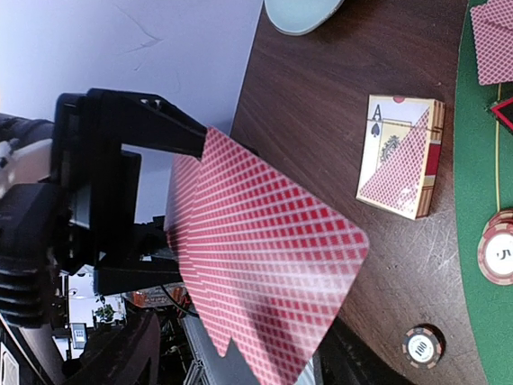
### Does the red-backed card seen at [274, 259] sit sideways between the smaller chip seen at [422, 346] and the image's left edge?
yes

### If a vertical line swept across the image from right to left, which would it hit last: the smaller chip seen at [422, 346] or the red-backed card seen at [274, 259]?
the red-backed card

